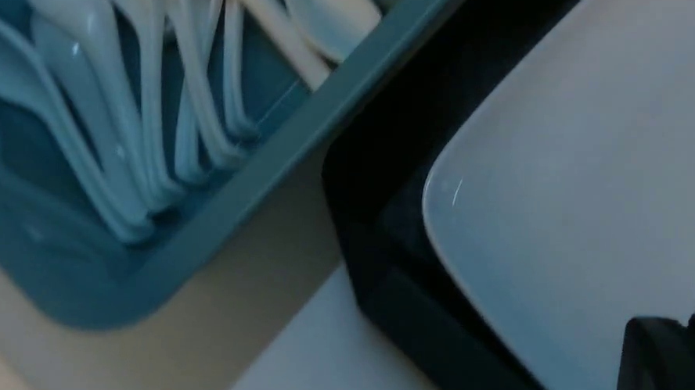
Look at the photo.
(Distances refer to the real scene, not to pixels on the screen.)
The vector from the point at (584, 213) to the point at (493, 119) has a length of 6 cm.
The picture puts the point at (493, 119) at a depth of 34 cm.
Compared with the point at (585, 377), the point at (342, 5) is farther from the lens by 6 cm.
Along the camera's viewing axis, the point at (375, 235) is 33 cm out.
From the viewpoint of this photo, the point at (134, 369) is 34 cm away.
